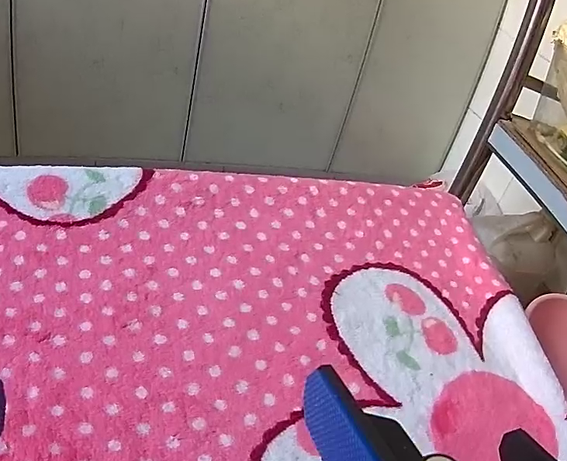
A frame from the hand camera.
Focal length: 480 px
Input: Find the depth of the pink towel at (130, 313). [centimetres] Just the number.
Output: 26.2
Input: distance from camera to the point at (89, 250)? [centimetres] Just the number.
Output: 28.7
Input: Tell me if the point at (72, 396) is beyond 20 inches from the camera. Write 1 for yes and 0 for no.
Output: 0
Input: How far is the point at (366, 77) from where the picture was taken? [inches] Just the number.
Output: 44.1
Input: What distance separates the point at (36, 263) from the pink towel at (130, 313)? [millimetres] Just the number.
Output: 69
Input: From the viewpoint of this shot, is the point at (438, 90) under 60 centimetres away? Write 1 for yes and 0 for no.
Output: 0
